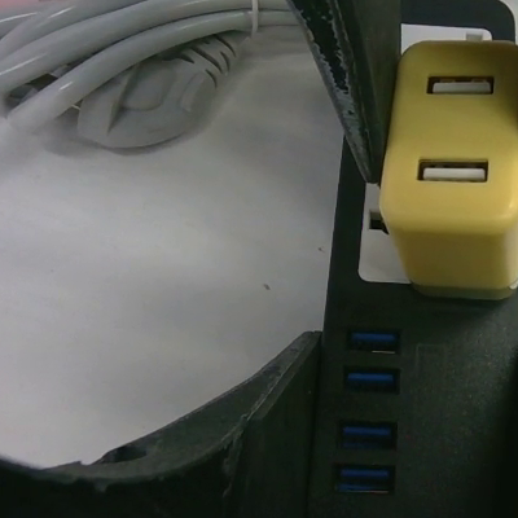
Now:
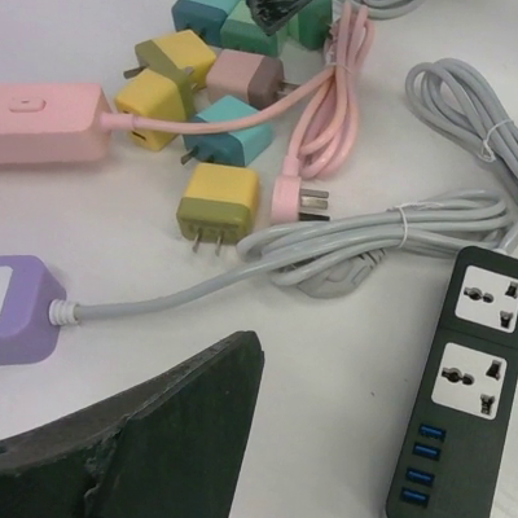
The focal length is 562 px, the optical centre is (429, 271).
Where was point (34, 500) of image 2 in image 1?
on the gripper
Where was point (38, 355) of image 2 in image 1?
out of view
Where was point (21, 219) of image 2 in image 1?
out of view
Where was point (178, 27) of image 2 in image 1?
out of view
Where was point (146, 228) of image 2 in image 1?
out of view
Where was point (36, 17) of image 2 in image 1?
out of view
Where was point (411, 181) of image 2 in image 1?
out of view
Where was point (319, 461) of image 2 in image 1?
hidden
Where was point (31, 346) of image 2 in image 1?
out of view
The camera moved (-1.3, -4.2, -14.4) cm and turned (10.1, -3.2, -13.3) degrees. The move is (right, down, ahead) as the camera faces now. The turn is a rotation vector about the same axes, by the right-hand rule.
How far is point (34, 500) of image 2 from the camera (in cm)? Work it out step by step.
In image 1: it moves with the camera, so can't triangulate
Estimated depth ≈ 6.3 cm
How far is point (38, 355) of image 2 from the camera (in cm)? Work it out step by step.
In image 1: out of view, so can't triangulate
Estimated depth ≈ 29.1 cm
